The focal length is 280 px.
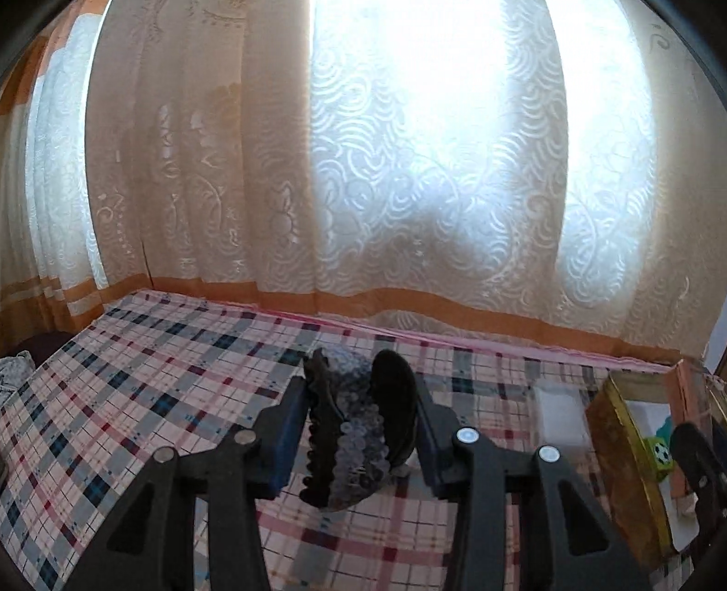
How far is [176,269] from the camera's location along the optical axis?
0.367 metres

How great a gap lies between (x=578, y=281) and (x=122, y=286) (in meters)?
0.711

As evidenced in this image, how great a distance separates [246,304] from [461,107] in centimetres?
35.8

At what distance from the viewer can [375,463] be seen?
86mm

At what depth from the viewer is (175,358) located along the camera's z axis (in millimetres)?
253

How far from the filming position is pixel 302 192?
274mm

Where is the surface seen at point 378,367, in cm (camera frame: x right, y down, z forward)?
(0.6, 2.9, 11.1)

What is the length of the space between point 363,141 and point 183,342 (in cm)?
29.5

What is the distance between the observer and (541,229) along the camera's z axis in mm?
241

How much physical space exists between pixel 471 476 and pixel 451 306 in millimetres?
284

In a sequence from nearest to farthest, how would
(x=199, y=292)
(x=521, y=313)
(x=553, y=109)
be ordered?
1. (x=553, y=109)
2. (x=521, y=313)
3. (x=199, y=292)

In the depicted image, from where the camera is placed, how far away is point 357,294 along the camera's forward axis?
0.332 metres

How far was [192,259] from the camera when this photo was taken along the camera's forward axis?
355 mm

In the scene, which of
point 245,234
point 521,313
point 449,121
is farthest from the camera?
point 245,234

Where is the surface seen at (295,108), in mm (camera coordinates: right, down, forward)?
(-64, -184, 226)

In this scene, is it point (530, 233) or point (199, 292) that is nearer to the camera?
point (530, 233)

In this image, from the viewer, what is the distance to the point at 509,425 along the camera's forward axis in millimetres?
202

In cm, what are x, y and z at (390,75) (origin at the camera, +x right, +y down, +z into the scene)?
(3.0, -22.9, 22.6)

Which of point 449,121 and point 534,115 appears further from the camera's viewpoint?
point 449,121

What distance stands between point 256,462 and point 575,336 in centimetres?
38.3

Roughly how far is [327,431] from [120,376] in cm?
27.9

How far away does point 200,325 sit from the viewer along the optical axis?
312 millimetres

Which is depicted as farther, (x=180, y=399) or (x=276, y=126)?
(x=276, y=126)
